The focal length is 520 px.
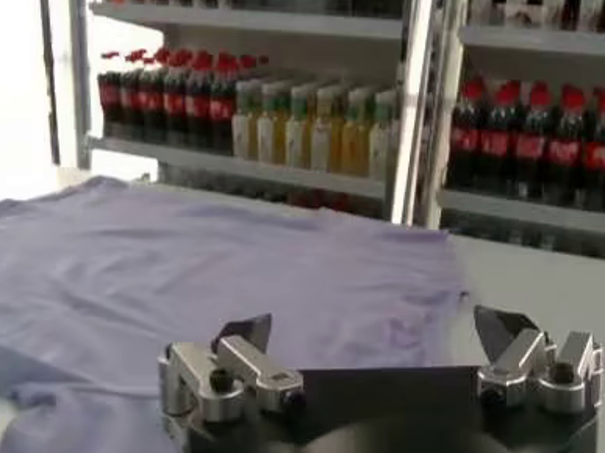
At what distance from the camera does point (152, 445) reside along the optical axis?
11.46 inches

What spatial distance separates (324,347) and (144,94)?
0.857 meters

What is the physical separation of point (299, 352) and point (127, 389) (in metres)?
0.111

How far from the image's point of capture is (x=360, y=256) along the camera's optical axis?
1.650 ft

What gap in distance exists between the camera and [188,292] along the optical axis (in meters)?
0.441

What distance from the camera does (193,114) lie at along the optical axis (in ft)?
3.430

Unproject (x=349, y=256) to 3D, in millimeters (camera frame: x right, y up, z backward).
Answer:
(46, -29, -503)

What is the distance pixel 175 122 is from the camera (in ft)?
3.524

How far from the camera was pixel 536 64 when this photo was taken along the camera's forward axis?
3.262 feet

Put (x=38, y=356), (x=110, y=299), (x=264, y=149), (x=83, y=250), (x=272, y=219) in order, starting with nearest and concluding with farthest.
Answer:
(x=38, y=356) < (x=110, y=299) < (x=83, y=250) < (x=272, y=219) < (x=264, y=149)

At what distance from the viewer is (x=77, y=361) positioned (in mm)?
362

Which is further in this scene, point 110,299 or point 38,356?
point 110,299

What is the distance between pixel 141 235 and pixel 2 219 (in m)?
0.156

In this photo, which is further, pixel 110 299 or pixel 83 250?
pixel 83 250

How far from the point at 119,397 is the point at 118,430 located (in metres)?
0.029

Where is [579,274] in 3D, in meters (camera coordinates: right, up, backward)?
(0.266, -0.046, -0.473)

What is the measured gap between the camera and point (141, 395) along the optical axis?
0.329 m
